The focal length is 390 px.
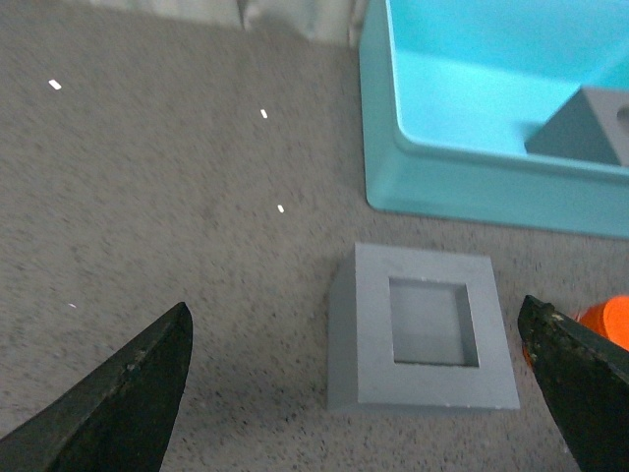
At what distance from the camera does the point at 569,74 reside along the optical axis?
481 mm

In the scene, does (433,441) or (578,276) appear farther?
(578,276)

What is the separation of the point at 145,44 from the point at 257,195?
0.211 metres

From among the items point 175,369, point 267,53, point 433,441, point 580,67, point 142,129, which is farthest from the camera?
point 580,67

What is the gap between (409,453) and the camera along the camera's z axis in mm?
261

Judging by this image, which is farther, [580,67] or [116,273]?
[580,67]

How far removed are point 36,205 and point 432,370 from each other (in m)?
0.302

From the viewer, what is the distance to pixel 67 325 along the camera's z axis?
0.852ft

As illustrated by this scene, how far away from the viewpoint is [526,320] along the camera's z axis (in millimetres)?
99

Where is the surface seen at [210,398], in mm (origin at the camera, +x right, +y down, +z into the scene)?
(-67, 102, 255)

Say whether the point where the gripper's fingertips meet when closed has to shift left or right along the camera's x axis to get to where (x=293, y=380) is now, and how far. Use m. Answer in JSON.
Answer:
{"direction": "left", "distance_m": 0.025}

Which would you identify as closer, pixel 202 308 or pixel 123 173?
pixel 202 308

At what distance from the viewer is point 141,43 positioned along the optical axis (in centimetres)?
39.5

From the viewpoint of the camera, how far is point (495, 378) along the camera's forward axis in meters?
0.212

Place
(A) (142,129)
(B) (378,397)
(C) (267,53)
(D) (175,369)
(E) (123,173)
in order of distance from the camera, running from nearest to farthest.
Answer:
(D) (175,369)
(B) (378,397)
(E) (123,173)
(A) (142,129)
(C) (267,53)

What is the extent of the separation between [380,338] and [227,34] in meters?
0.372

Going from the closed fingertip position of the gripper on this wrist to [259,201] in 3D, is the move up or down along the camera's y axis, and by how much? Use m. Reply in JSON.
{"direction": "up", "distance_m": 0.053}

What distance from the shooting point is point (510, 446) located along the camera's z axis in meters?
0.274

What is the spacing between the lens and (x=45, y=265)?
275mm

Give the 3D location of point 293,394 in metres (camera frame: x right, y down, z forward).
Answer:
(-0.014, 0.104, 0.265)

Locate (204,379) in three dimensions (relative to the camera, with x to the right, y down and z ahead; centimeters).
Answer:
(-7.3, 9.1, 26.0)

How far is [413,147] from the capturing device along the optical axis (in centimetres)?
25.8

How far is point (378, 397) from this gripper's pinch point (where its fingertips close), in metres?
0.114

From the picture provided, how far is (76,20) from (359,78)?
296 mm

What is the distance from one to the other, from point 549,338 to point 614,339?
0.660 ft

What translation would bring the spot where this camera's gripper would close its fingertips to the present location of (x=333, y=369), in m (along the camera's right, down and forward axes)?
(0.003, 0.065, 0.155)

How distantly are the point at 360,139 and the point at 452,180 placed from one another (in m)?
0.122
